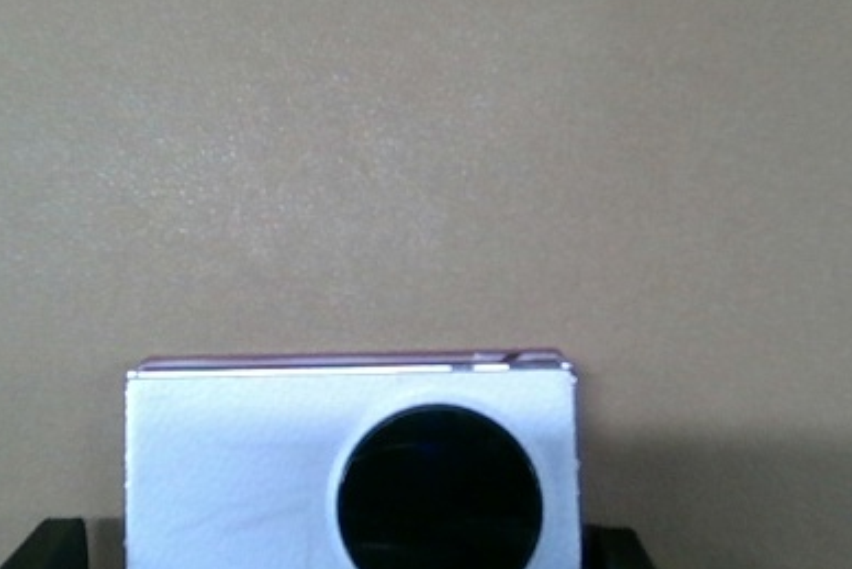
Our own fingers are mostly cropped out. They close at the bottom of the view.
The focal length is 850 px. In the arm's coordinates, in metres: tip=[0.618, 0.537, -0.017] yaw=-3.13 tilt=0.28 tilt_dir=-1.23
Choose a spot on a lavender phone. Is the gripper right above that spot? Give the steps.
Lavender phone: at (253, 563)
Where the gripper would land: (344, 545)
Gap right in the image ≈ -0.010 m
Gap up in the image ≈ 0.003 m
Image right, in the arm's axes = (cos(yaw), sin(yaw)) = (cos(-3.13), sin(-3.13)) = (-1.000, -0.012)
Image up, in the arm's axes = (-sin(yaw), cos(yaw)) = (0.012, -1.000)
Move = gap right × image right + gap up × image up = -0.010 × (-1.000, -0.012) + 0.003 × (0.012, -1.000) = (0.010, -0.003) m
Target = tip + move = (0.618, 0.537) + (0.010, -0.003) = (0.628, 0.534) m
Distance to move = √(0.010² + (-0.003)²) = 0.010 m
Lined up (within 0.02 m)? 0.010 < 0.02, so yes
